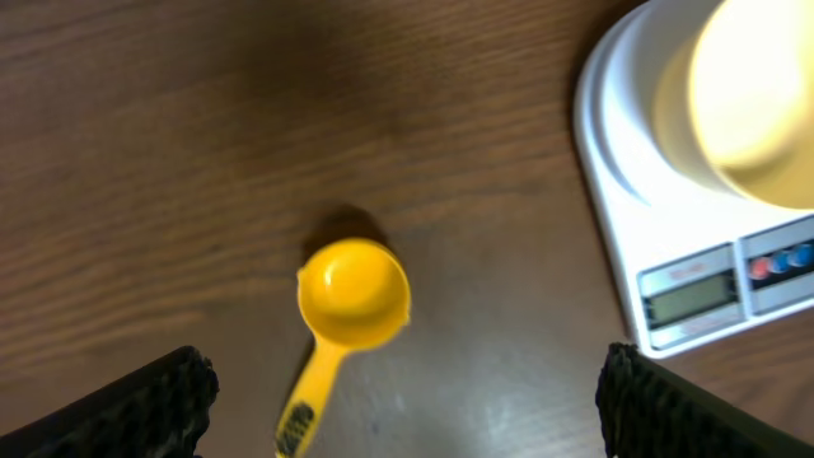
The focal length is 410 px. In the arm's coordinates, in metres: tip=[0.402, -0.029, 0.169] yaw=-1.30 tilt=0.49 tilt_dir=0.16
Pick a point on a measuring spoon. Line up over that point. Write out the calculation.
Measuring spoon: at (354, 293)
Where the gripper would land: (392, 290)
Offset right in the picture ≈ -0.026 m
Offset up in the picture ≈ -0.002 m
Picture right, in the arm's axes = (cos(yaw), sin(yaw)) = (cos(-1.30), sin(-1.30)) = (0.267, -0.964)
Picture up, in the arm's axes = (-sin(yaw), cos(yaw)) = (0.964, 0.267)
Move = offset right × picture right + offset up × picture up = -0.026 × (0.267, -0.964) + (-0.002) × (0.964, 0.267) = (-0.009, 0.025) m
Target = tip + move = (0.402, -0.029) + (-0.009, 0.025) = (0.393, -0.004) m
Length of the move = √((-0.009)² + 0.025²) = 0.027 m
Lined up to begin with (within 0.02 m)? 0.027 ≥ 0.02, so no
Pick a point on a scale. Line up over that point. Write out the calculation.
Scale: at (623, 256)
Where the gripper would land: (392, 290)
Offset right in the picture ≈ 0.144 m
Offset up in the picture ≈ 0.023 m
Picture right, in the arm's axes = (cos(yaw), sin(yaw)) = (cos(-1.30), sin(-1.30)) = (0.267, -0.964)
Picture up, in the arm's axes = (-sin(yaw), cos(yaw)) = (0.964, 0.267)
Move = offset right × picture right + offset up × picture up = 0.144 × (0.267, -0.964) + 0.023 × (0.964, 0.267) = (0.061, -0.133) m
Target = tip + move = (0.402, -0.029) + (0.061, -0.133) = (0.463, -0.162) m
Length of the move = √(0.061² + (-0.133)²) = 0.146 m
Lined up to begin with (within 0.02 m)? 0.146 ≥ 0.02, so no
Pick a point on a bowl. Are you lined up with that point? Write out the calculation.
Bowl: at (763, 102)
Where the gripper would land: (392, 290)
Offset right in the picture ≈ 0.215 m
Offset up in the picture ≈ 0.115 m
Picture right, in the arm's axes = (cos(yaw), sin(yaw)) = (cos(-1.30), sin(-1.30)) = (0.267, -0.964)
Picture up, in the arm's axes = (-sin(yaw), cos(yaw)) = (0.964, 0.267)
Move = offset right × picture right + offset up × picture up = 0.215 × (0.267, -0.964) + 0.115 × (0.964, 0.267) = (0.168, -0.177) m
Target = tip + move = (0.402, -0.029) + (0.168, -0.177) = (0.570, -0.206) m
Length of the move = √(0.168² + (-0.177)²) = 0.244 m
Lined up (within 0.02 m)? 0.244 ≥ 0.02, so no
